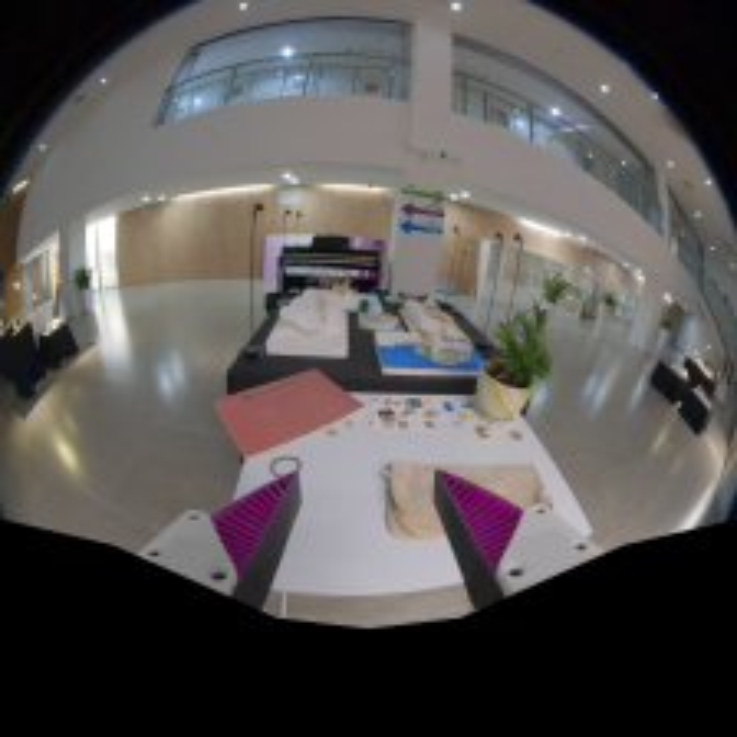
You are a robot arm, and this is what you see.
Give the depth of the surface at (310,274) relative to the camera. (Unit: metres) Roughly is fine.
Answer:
3.81 m.
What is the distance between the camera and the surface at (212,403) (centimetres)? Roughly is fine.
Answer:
200 cm.
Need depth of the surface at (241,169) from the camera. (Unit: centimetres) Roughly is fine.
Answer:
293 cm.
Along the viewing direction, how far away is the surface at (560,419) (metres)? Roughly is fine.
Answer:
2.25 m.
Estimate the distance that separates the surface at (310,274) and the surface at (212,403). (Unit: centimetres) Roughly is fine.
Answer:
243 cm.
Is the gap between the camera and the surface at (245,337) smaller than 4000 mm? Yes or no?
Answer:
Yes.
